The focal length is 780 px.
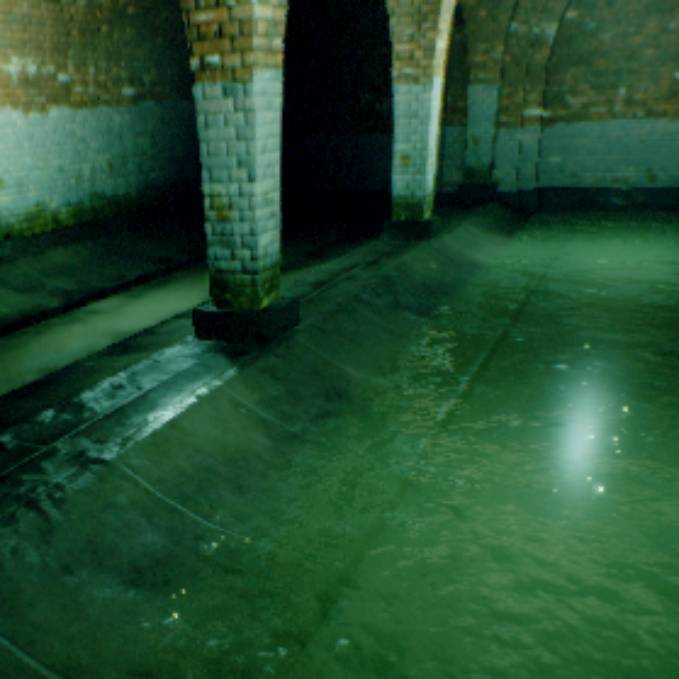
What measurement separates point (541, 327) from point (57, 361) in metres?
4.74

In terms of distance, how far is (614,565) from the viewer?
3.89m

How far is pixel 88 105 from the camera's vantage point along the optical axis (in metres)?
11.6

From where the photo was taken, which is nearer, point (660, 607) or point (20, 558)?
point (20, 558)

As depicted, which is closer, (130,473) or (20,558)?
(20,558)

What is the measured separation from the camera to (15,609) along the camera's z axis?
9.25 ft

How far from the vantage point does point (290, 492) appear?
4208 millimetres

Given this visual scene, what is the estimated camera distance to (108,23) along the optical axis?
11.7 metres

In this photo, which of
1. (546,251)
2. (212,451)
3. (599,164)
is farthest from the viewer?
(599,164)

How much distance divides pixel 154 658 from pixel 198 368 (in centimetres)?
275

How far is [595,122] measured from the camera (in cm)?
1454

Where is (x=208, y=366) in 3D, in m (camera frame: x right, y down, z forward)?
(-0.94, 0.21, 5.40)

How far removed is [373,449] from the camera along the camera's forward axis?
4.87 meters

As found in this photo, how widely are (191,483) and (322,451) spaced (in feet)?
3.27

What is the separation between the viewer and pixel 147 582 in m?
3.24

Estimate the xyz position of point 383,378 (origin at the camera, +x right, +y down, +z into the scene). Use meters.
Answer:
(0.30, 0.33, 6.08)

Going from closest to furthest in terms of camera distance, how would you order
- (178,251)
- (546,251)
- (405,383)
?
(405,383) → (546,251) → (178,251)

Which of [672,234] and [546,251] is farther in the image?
[672,234]

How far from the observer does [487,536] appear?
162 inches

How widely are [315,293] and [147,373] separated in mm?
2682

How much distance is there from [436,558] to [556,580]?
1.80 ft

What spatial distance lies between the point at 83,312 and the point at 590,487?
6422mm

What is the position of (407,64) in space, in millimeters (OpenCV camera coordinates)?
(706, -3180, 10112)
